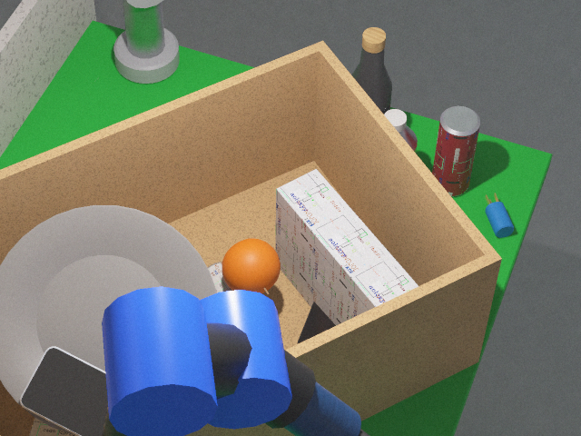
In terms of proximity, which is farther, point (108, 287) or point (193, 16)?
point (193, 16)

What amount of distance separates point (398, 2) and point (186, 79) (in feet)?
3.954

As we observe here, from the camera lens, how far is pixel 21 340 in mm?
1627

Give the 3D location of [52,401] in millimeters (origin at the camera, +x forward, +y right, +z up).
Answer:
(1601, -269, -207)

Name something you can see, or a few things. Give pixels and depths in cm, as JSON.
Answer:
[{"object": "charger", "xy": [498, 218], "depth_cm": 190.3}]

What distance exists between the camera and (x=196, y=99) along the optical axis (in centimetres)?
176.3

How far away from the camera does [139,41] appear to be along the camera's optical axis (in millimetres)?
2034

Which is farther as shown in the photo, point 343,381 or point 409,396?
point 409,396

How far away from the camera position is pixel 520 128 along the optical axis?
2961 millimetres

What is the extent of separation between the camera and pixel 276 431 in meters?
1.637

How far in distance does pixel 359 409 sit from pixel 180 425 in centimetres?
57.4

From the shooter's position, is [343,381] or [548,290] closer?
[343,381]

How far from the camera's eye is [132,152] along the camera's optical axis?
69.68 inches

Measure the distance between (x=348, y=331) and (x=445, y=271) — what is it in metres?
0.232

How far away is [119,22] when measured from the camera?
3.134 m

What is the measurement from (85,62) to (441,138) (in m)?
0.566

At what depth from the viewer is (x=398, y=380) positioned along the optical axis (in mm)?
1709

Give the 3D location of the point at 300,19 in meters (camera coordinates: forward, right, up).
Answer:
(3.149, 0.021, 0.440)
